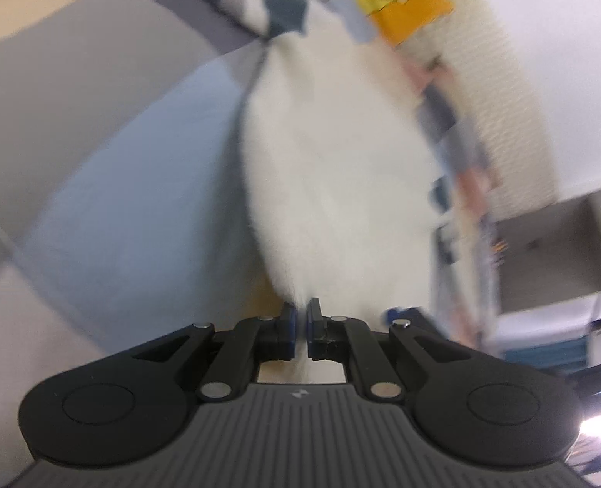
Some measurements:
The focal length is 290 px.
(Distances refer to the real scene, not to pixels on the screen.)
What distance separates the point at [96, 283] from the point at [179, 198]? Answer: Roughly 9.1 cm.
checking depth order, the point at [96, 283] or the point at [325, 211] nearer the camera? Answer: The point at [96, 283].
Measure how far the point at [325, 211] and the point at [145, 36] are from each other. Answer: Roughly 26.0 cm.
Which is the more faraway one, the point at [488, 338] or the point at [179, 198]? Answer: The point at [488, 338].
